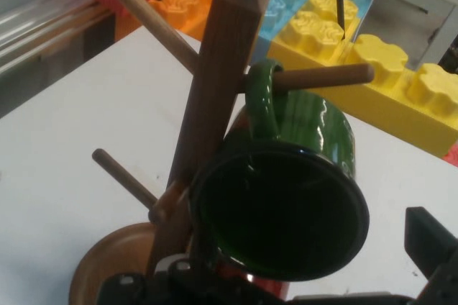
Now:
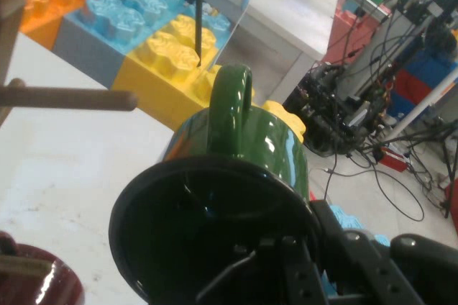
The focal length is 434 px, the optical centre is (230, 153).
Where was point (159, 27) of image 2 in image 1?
[299, 7]
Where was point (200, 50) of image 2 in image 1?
[344, 22]
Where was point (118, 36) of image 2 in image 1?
[262, 23]
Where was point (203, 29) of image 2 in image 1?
[344, 0]
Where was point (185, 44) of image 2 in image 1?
[327, 19]
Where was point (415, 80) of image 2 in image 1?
out of view
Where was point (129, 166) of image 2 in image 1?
hidden
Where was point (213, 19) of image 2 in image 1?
out of view
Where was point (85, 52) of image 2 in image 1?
hidden
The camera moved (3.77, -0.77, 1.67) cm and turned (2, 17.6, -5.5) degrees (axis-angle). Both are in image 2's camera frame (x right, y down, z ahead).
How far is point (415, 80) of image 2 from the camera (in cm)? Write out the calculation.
Match in image 1: out of view, so can't triangulate
Depth by eye ≈ 252.4 cm
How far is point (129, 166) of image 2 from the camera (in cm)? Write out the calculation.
Match in image 1: hidden, so can't triangulate
Depth by eye ≈ 58.3 cm
